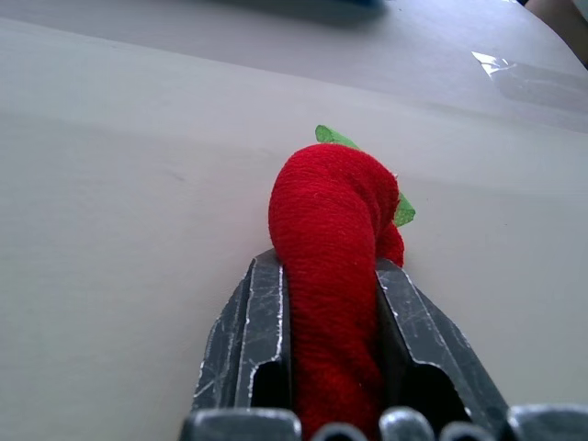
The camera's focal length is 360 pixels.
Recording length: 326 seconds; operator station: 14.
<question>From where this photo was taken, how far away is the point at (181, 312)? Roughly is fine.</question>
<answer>0.10 m.</answer>
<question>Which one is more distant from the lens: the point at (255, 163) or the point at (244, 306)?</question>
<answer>The point at (255, 163).</answer>
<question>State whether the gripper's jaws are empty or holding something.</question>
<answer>The jaws are holding something soft between them.</answer>
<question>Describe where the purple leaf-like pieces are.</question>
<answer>The leaf-like pieces are green, not purple, and they stick out from behind the top of the red fuzzy item.</answer>
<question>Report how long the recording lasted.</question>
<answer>The recording lasted 326 seconds.</answer>
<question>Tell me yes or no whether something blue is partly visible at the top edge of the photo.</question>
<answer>Yes, part of something blue is visible at the top edge.</answer>
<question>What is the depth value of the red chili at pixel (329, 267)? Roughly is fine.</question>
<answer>0.07 m.</answer>
